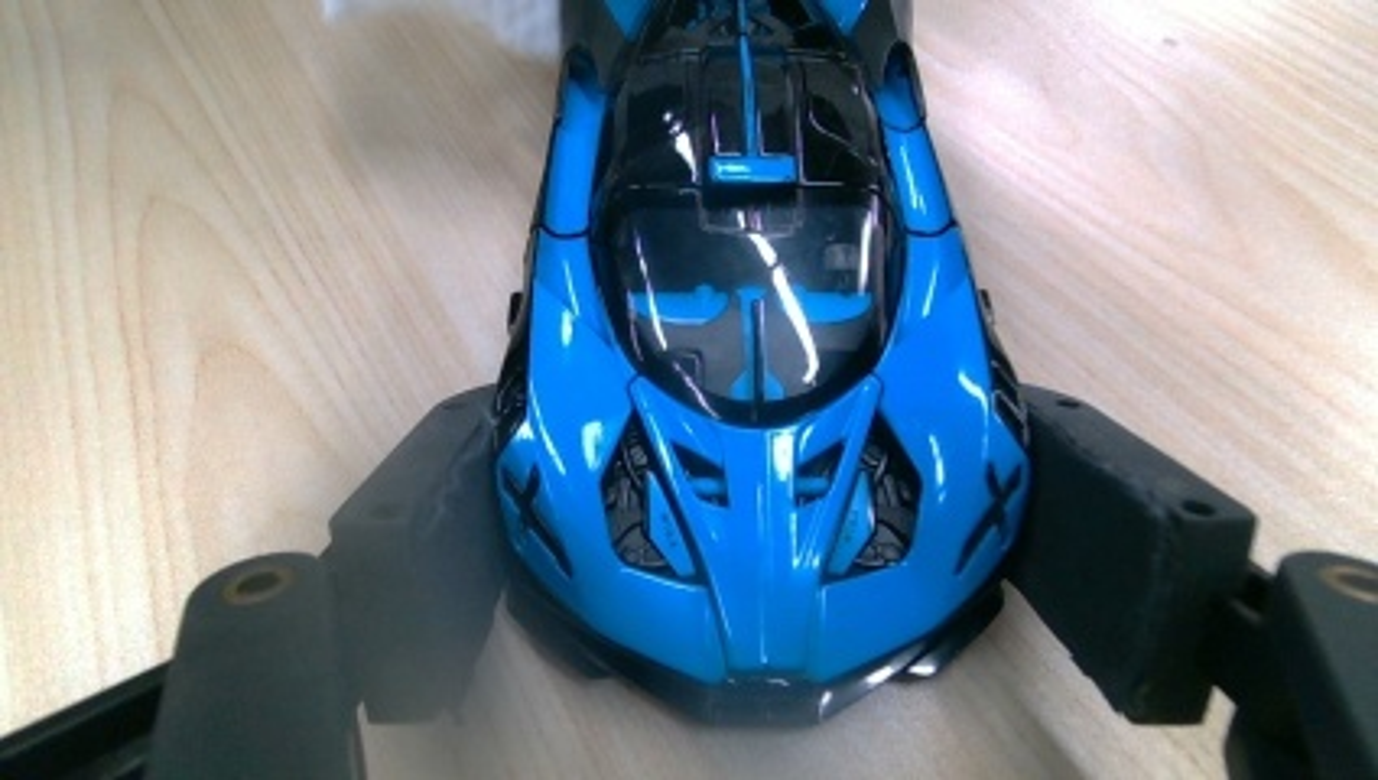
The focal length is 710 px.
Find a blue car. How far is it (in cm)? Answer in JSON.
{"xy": [762, 463], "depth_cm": 7.6}
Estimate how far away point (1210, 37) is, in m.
0.164
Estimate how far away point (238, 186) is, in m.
0.144
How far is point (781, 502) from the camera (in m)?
0.078
